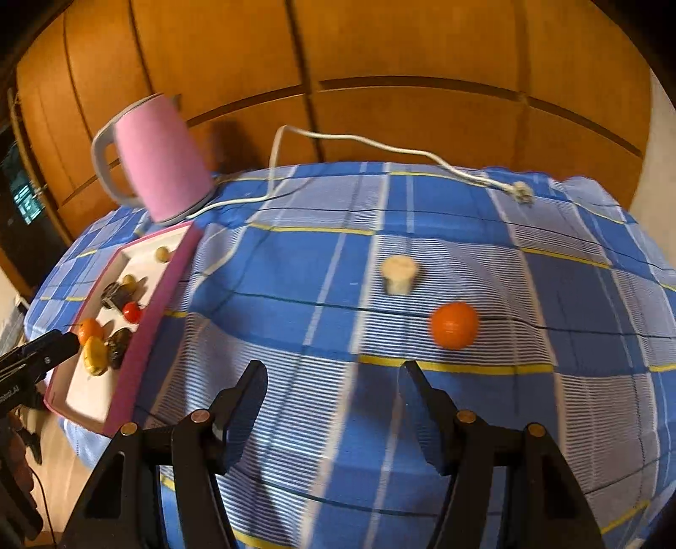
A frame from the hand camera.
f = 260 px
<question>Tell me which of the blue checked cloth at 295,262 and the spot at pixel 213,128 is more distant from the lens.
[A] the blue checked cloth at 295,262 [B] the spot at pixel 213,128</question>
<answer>B</answer>
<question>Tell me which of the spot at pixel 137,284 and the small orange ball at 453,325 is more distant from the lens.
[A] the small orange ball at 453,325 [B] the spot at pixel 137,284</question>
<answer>B</answer>
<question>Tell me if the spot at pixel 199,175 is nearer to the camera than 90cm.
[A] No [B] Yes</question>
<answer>B</answer>
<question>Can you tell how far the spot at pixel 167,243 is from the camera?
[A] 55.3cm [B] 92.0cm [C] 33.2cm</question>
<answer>C</answer>
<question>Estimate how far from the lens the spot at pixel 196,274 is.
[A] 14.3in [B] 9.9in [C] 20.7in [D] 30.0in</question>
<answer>B</answer>
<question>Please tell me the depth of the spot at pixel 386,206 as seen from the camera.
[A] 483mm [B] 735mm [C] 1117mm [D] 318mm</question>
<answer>D</answer>
